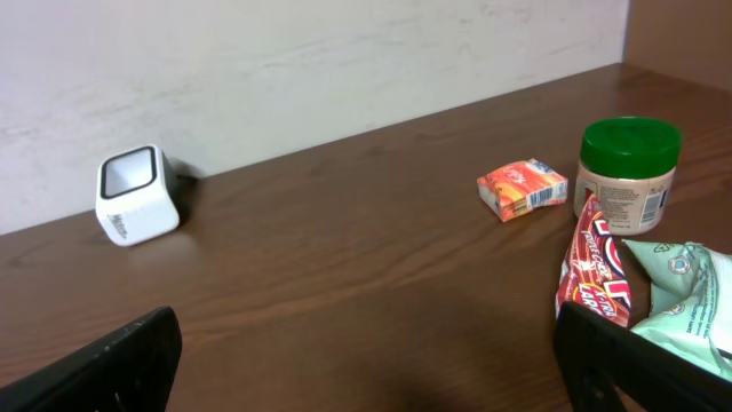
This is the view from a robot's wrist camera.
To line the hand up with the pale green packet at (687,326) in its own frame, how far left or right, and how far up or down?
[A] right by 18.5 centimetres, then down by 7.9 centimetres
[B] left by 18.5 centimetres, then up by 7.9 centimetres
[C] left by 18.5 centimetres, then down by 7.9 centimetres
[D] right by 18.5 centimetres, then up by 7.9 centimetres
A
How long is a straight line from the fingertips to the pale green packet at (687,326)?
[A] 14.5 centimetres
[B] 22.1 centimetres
B
